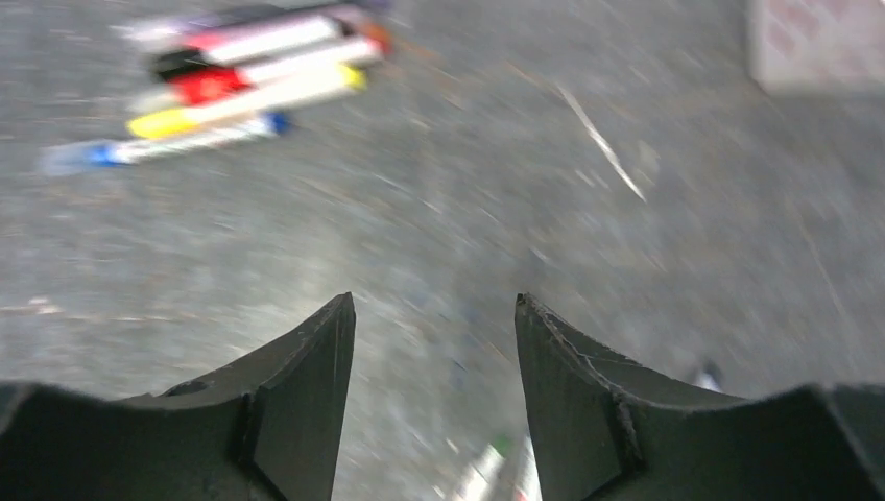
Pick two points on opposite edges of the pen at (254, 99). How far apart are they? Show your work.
Real size ≈ 12.7 cm
Opposite edges: (130, 131), (362, 73)
Size in pixels = sqrt((362 - 130)^2 + (131 - 73)^2) = 239 px
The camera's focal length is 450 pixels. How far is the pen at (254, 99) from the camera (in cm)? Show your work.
Depth = focal length * real size / size in pixels = 450 * 12.7 / 239 = 23.9 cm
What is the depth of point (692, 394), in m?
0.071
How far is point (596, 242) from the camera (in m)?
0.226
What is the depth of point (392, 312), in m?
0.232
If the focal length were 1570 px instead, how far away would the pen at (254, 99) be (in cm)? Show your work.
Depth = focal length * real size / size in pixels = 1570 * 12.7 / 239 = 83.4 cm
